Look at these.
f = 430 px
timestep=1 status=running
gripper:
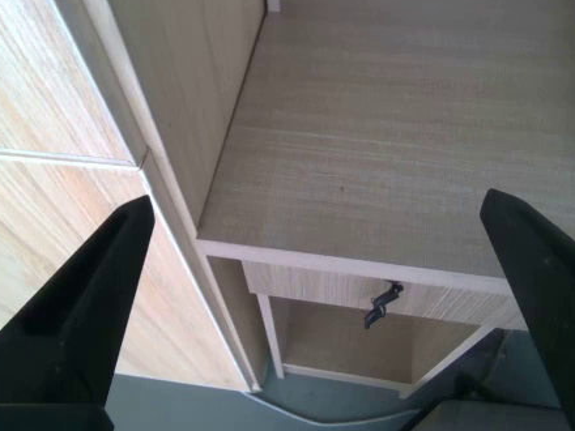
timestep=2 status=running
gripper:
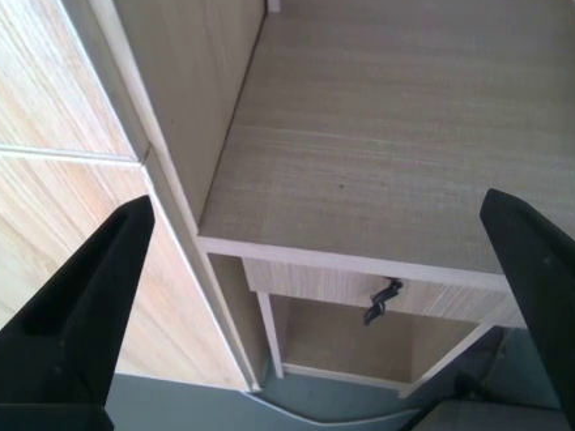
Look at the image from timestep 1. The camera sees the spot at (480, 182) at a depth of 393 mm.
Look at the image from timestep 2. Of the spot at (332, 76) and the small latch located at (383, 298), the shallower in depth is the small latch located at (383, 298).
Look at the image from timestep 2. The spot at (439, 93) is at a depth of 458 mm.
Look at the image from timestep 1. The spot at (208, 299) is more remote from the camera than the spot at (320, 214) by 77 mm.
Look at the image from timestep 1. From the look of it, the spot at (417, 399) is 952 mm from the camera.
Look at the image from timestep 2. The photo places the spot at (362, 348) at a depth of 901 mm.
